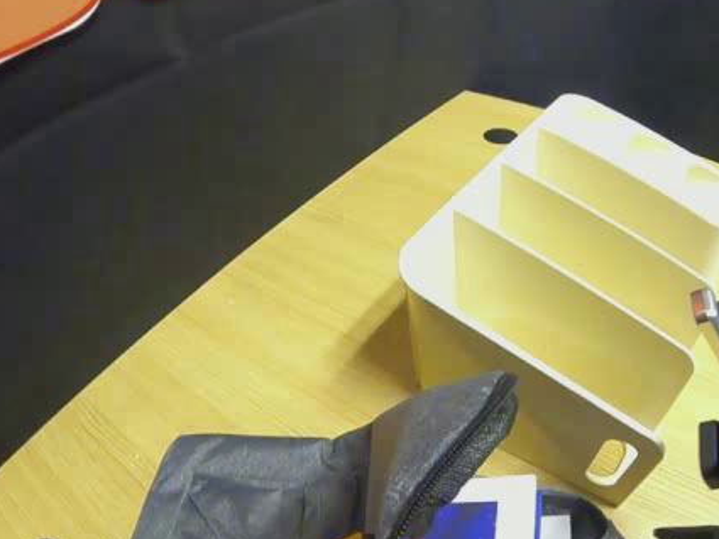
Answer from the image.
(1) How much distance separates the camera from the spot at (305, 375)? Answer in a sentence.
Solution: It's roughly 54.0 cm from the lens.
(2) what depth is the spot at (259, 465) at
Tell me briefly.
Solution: Roughly 42.7 cm.
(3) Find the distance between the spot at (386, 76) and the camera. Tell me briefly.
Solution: Around 72.6 cm.
